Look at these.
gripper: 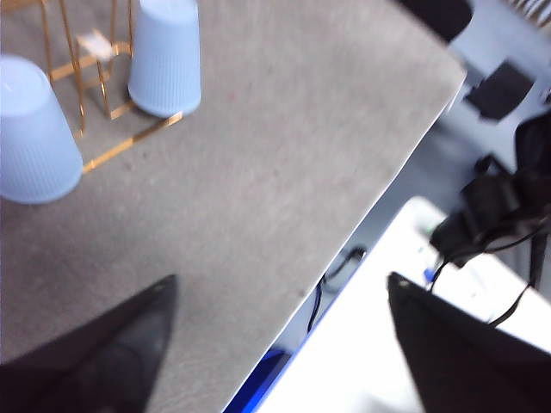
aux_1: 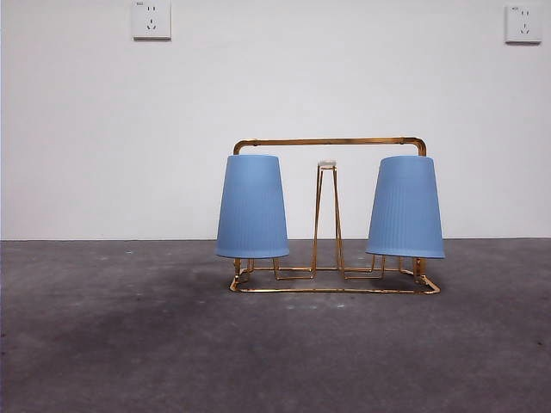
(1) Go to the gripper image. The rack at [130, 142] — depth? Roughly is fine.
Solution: 47 centimetres
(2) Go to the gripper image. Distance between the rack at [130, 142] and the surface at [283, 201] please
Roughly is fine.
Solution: 20 centimetres
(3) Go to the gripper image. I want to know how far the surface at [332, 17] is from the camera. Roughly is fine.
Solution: 72 centimetres
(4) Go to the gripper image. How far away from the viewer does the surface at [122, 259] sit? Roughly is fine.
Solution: 41 centimetres
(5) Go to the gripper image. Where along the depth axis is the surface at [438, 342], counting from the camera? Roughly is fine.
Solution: 10 centimetres
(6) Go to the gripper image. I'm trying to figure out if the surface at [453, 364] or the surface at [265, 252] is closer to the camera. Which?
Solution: the surface at [453, 364]
